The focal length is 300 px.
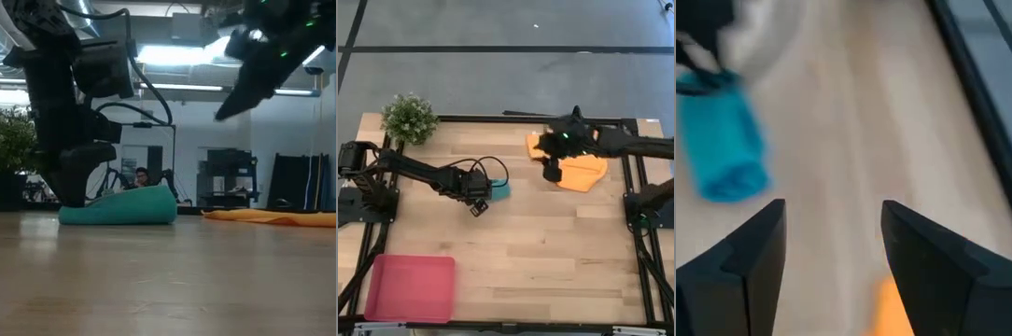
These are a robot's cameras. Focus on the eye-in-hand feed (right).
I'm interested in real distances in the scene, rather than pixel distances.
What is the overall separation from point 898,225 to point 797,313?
0.645 feet

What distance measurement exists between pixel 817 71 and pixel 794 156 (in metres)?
0.125

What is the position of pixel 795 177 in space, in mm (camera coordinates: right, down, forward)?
(-49, 10, 303)

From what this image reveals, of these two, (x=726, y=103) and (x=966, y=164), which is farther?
(x=966, y=164)

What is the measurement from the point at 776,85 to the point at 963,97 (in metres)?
0.239

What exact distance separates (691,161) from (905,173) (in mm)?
219

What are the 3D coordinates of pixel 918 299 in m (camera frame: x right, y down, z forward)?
(0.019, 0.034, 0.083)

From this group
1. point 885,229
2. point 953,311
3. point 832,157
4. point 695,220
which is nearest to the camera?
point 953,311

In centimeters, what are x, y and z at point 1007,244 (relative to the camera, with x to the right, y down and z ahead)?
(16.4, 7.7, 33.3)

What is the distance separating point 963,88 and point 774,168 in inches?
10.67

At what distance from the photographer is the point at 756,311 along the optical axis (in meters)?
0.067

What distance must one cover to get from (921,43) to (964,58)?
0.062 m

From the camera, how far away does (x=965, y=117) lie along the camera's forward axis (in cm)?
40.0

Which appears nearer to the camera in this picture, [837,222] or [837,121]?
[837,222]

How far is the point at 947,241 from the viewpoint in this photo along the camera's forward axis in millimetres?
77

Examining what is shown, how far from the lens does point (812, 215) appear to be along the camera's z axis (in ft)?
0.955

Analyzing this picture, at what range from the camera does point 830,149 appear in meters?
0.328

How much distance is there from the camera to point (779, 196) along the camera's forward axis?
290 millimetres

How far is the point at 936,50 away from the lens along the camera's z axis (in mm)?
444

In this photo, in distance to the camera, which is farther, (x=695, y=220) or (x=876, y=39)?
(x=876, y=39)

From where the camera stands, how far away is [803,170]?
1.014 ft

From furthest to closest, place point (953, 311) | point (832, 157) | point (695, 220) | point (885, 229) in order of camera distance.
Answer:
1. point (832, 157)
2. point (695, 220)
3. point (885, 229)
4. point (953, 311)

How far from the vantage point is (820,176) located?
0.311 m
